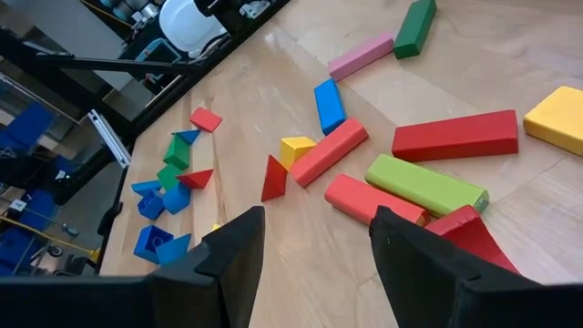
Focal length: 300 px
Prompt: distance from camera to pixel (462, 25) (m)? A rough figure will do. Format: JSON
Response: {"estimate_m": 0.28}

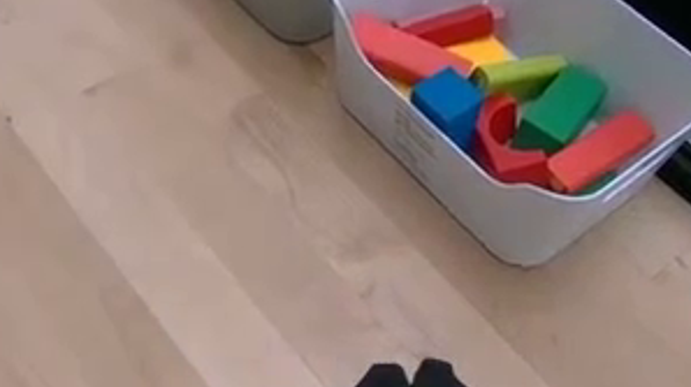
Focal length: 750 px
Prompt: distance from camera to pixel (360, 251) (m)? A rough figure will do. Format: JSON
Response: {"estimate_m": 0.43}

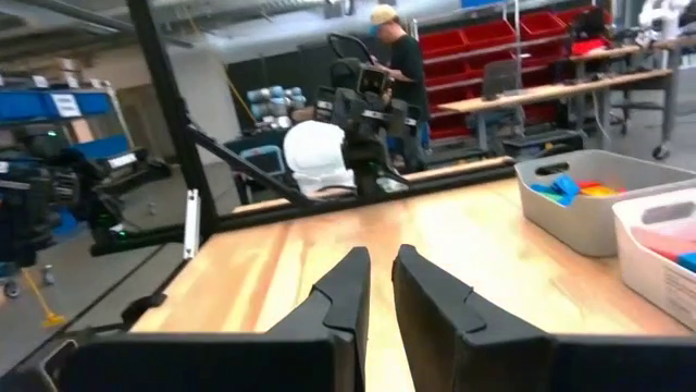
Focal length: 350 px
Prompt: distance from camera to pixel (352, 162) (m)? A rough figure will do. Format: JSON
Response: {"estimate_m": 0.75}

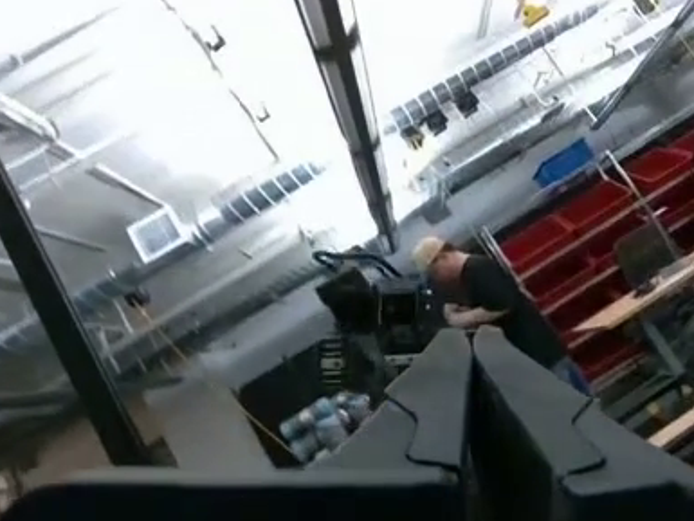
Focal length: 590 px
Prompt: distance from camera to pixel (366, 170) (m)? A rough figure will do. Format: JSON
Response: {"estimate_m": 4.08}

